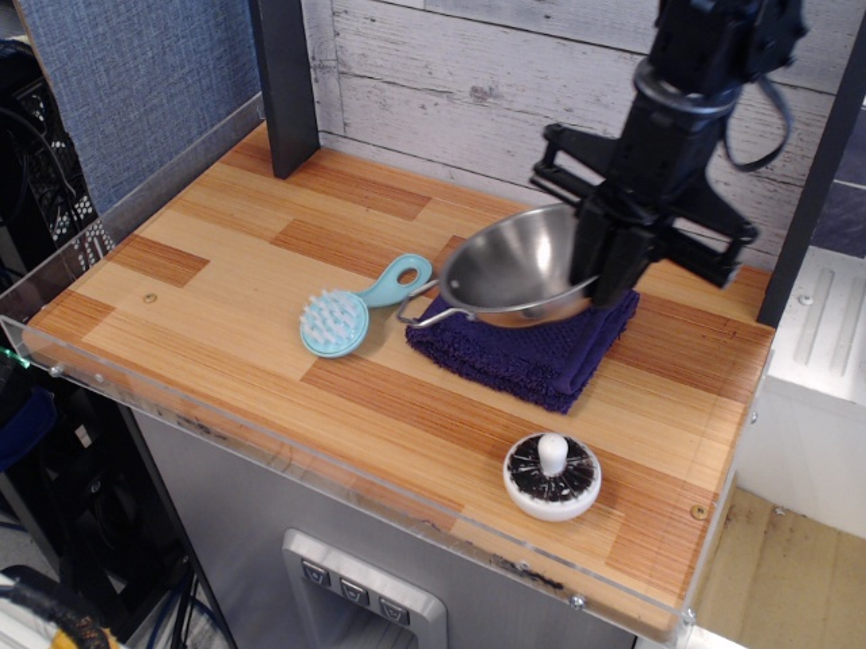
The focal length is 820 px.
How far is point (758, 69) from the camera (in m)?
0.303
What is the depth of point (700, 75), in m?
0.302
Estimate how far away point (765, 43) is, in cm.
29.2
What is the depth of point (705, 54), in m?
0.297
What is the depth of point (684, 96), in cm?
30.9
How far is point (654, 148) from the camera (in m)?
0.329
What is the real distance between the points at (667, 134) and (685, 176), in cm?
2.7
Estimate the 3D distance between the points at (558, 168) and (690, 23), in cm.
9.5
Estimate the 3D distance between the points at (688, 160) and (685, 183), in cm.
2.1
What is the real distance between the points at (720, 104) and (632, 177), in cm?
4.6
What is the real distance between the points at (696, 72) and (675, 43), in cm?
1.3
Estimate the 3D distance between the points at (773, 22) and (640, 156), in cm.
7.0
